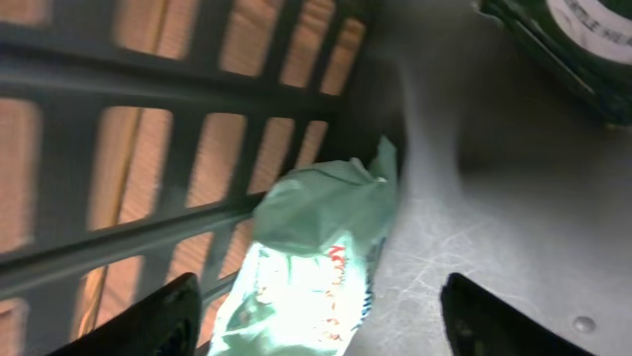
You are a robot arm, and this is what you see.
[request] Of the spot at pixel (418, 334) and the spot at pixel (501, 107), which has the smaller depth?
[reply] the spot at pixel (501, 107)
[request] Depth of the spot at pixel (491, 111) from the viewer?
[reply] about 116 millimetres
[request] How long would a straight line from the spot at pixel (491, 283) to the spot at pixel (501, 107) be?
[reply] about 69 millimetres
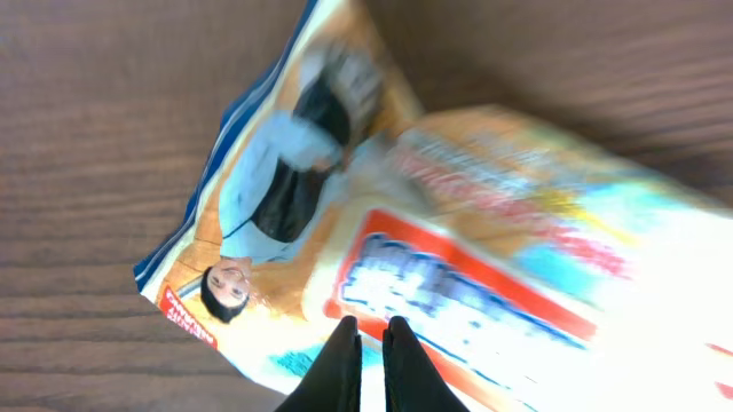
[request] Depth of the spot at pixel (195, 92) from the viewer?
[reply] about 143 millimetres
[request] How long would a straight line from the spot at pixel (619, 64) to the spot at pixel (118, 69) be?
[reply] about 190 millimetres
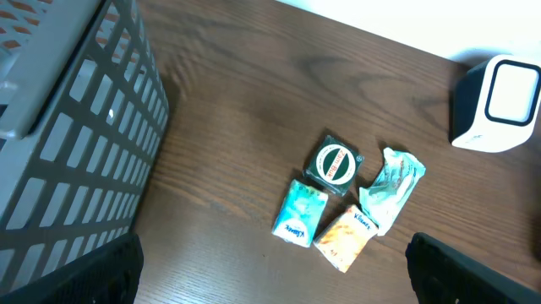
[request] Depth of the spot at pixel (360, 40) from the viewer?
[reply] about 459 millimetres
[request] How long would a straight line from the spot at pixel (527, 90) to the spot at pixel (111, 117) be?
[reply] about 501 millimetres
